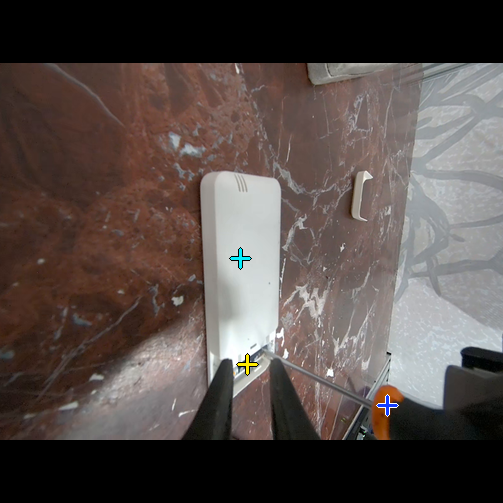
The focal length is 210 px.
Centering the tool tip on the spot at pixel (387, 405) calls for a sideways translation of 5 cm right.
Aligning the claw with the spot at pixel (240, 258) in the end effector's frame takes 0 cm left and 3 cm up.
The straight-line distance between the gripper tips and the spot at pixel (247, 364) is 4 cm.
